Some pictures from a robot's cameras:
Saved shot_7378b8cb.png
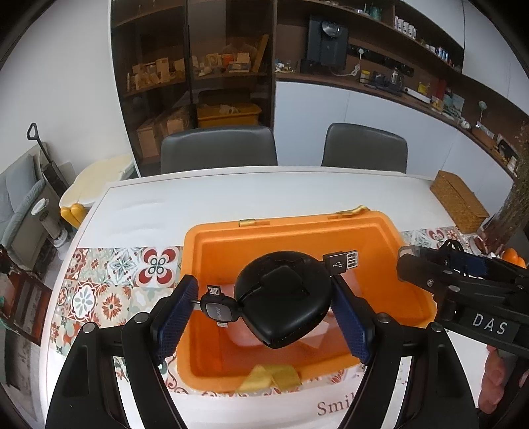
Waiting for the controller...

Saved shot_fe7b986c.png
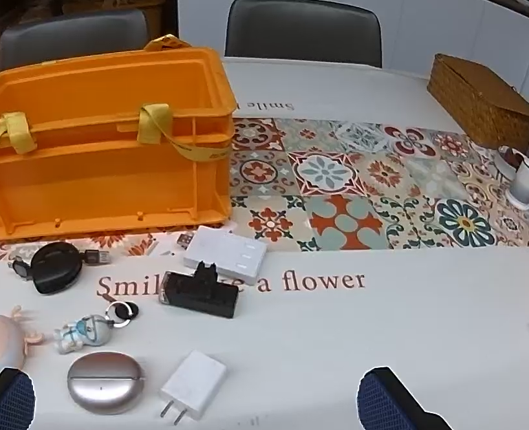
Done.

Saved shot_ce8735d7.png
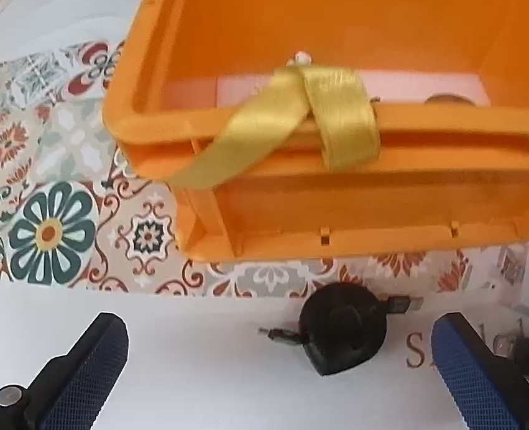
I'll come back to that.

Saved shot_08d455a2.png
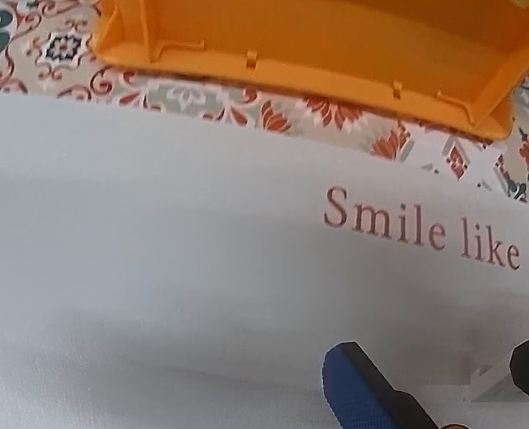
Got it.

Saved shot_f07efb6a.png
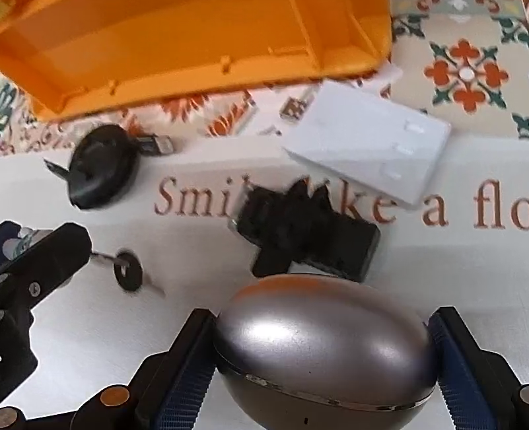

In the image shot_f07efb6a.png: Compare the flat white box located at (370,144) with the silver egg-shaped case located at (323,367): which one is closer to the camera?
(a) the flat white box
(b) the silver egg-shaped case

b

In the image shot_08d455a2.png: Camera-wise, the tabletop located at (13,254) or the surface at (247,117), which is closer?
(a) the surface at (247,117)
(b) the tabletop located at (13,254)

b

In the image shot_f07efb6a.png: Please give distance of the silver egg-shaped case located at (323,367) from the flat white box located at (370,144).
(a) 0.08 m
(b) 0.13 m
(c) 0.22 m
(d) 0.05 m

b

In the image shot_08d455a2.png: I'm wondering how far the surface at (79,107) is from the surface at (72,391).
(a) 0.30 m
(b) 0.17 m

b

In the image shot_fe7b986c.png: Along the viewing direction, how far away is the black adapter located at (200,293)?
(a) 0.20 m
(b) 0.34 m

b

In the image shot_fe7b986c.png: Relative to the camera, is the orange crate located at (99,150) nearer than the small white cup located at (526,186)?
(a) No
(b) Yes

b

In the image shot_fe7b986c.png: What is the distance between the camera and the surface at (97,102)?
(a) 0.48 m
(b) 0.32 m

a

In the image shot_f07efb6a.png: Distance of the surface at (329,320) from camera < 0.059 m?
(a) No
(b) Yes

a

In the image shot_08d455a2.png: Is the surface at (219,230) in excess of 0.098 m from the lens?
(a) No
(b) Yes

b

